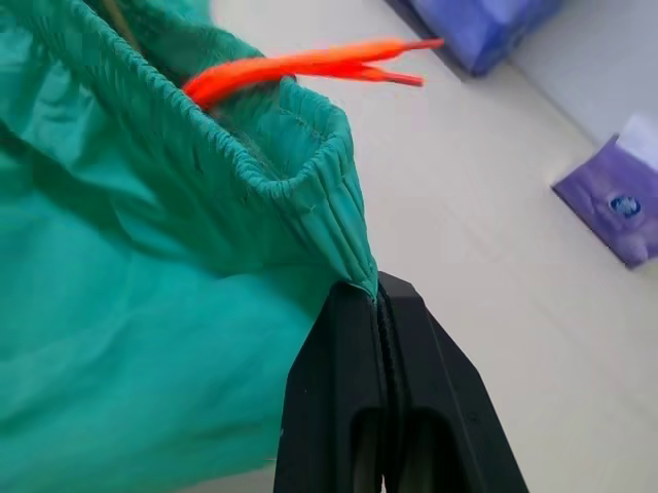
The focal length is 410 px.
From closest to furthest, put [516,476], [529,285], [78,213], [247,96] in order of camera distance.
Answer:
1. [516,476]
2. [247,96]
3. [78,213]
4. [529,285]

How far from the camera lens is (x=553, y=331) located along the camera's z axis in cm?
30.3

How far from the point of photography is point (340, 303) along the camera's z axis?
73 mm

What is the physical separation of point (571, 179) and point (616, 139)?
0.06 m

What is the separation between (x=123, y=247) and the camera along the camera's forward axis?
15.5 centimetres

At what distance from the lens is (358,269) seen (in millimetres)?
79

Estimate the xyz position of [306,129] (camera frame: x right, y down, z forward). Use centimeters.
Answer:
(-0.5, -2.8, 9.6)

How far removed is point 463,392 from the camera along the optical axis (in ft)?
0.21

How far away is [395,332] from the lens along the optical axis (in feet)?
0.23

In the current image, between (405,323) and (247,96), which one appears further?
(247,96)

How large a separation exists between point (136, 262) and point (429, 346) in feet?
0.41

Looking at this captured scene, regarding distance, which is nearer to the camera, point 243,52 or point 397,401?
point 397,401

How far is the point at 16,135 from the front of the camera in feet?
0.48

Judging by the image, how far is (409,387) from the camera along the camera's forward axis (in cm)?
6.1

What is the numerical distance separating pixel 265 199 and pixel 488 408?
0.05 metres

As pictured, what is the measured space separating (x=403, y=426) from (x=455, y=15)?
50.1cm

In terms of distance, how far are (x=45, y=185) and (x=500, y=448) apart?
0.565 ft

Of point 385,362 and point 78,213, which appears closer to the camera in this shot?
point 385,362

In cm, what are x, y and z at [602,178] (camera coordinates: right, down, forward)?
(28.5, -7.0, 41.2)

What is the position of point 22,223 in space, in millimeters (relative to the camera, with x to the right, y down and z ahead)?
(-114, -9, 149)

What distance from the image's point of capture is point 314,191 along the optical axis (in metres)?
0.07

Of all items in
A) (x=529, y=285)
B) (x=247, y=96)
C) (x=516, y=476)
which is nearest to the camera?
(x=516, y=476)

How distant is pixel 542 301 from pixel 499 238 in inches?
2.35
